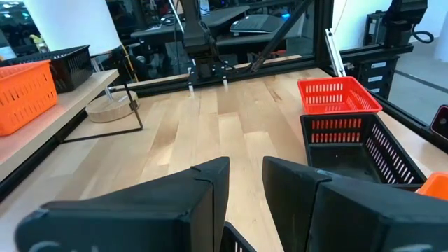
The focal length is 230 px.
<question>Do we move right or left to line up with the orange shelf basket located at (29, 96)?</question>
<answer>Left.</answer>
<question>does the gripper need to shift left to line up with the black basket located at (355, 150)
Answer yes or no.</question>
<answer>No.</answer>
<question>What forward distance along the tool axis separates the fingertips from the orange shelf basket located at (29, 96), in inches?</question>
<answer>6.8 inches.</answer>
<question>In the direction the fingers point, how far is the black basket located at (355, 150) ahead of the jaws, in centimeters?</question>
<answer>23.1 centimeters.</answer>
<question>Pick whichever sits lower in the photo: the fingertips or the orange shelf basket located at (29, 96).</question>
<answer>The fingertips.</answer>
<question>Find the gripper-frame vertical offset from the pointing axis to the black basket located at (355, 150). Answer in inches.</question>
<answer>Down 4.0 inches.</answer>
